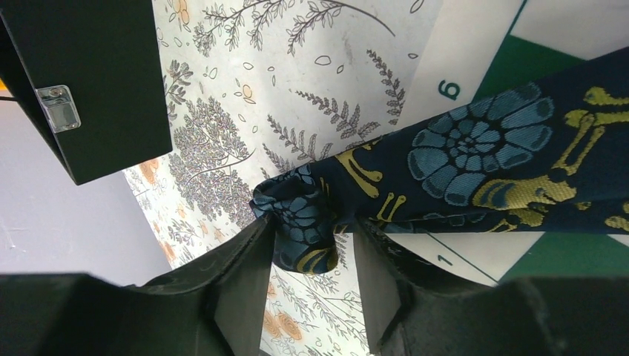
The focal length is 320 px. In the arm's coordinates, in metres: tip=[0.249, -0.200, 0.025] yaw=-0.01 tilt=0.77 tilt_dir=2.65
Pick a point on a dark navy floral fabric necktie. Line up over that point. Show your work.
Dark navy floral fabric necktie: pixel (482, 147)
Spot straight below the gripper: (311, 221)
Gap right in the image ≈ 0.061 m
Gap up in the image ≈ 0.056 m
Image right, in the arm's axes = (cos(yaw), sin(yaw)) = (cos(-0.01), sin(-0.01)) = (1.000, -0.010)
Image up, in the arm's axes = (-sin(yaw), cos(yaw)) = (0.010, 1.000)
Move = gap right · image right + gap up · image up = 0.061 · (1.000, -0.010) + 0.056 · (0.010, 1.000) = (0.062, 0.055) m
New position = tip + move = (0.249, -0.200) + (0.062, 0.055) = (0.311, -0.145) m
Length of the move = √(0.062² + 0.055²) = 0.083 m
Lined up before moving (within 0.02 m)? 0.083 ≥ 0.02, so no
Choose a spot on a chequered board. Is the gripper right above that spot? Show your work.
Chequered board: pixel (461, 55)
Spot straight below the gripper: (311, 221)
Gap right in the image ≈ 0.047 m
Gap up in the image ≈ 0.077 m
Image right, in the arm's axes = (cos(yaw), sin(yaw)) = (cos(-0.01), sin(-0.01)) = (1.000, -0.010)
Image up, in the arm's axes = (-sin(yaw), cos(yaw)) = (0.010, 1.000)
Move = gap right · image right + gap up · image up = 0.047 · (1.000, -0.010) + 0.077 · (0.010, 1.000) = (0.048, 0.077) m
New position = tip + move = (0.249, -0.200) + (0.048, 0.077) = (0.297, -0.123) m
Length of the move = √(0.048² + 0.077²) = 0.091 m
Lined up (within 0.02 m)? 0.091 ≥ 0.02, so no
